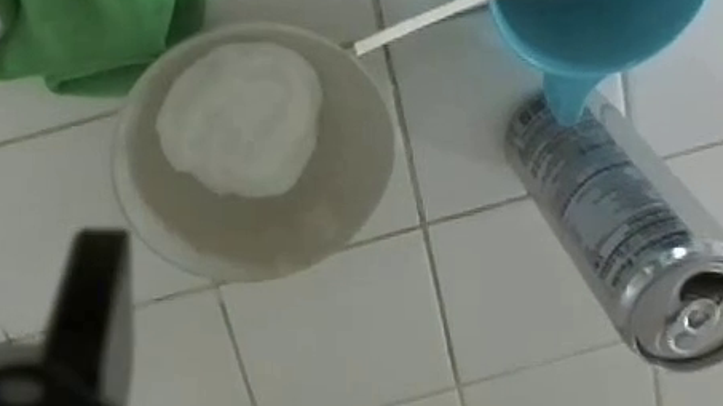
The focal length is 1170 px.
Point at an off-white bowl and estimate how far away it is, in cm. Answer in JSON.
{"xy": [229, 237], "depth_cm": 55.1}
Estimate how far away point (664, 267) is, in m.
0.440
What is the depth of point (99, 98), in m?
0.551
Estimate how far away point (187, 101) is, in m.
0.546
